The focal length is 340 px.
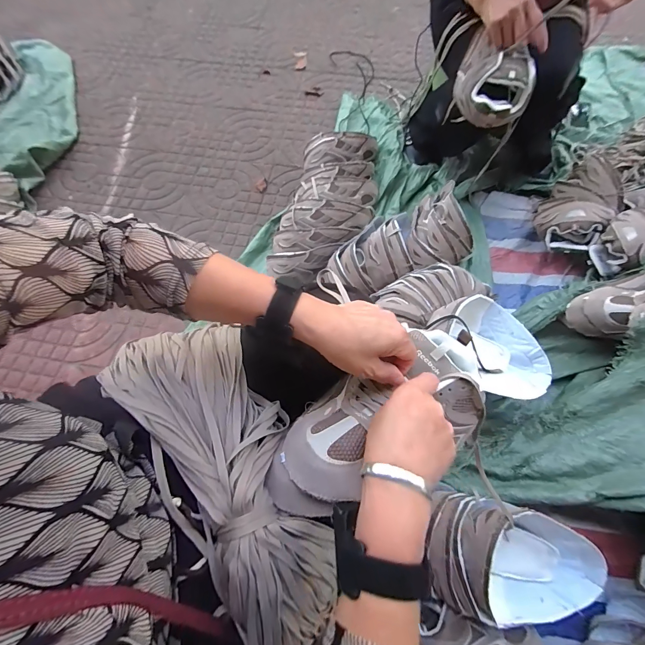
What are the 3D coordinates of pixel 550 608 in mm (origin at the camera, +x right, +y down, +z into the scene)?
(382, 474, 569)

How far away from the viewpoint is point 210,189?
3.670 ft

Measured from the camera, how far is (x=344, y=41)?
1.343 meters

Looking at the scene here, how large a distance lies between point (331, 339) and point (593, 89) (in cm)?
158.0

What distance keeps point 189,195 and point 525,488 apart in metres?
1.209

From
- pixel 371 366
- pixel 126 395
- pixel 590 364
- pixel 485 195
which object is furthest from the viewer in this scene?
pixel 485 195

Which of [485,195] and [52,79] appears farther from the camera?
[52,79]

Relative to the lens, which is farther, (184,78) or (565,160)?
(184,78)

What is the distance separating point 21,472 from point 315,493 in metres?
0.223

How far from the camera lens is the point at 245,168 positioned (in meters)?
1.149

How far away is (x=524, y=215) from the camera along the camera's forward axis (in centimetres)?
100.2

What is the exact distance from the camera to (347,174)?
938mm

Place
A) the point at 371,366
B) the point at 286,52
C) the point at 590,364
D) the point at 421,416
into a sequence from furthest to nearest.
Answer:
the point at 286,52 > the point at 590,364 > the point at 371,366 > the point at 421,416

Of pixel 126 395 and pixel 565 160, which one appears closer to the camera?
pixel 126 395

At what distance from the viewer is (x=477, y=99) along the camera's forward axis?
2.278 feet

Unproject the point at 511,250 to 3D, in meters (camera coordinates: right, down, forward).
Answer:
(0.557, -0.214, 0.963)

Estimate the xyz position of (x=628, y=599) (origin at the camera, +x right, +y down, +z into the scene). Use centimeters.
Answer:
(59.3, 53.2, 65.2)

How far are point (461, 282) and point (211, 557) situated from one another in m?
0.652

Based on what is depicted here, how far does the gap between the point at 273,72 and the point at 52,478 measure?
156.2 centimetres

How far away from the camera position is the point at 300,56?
1.325 metres

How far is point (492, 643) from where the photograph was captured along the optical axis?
0.581m

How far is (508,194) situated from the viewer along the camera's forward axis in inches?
40.30

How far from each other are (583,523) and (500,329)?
0.456m
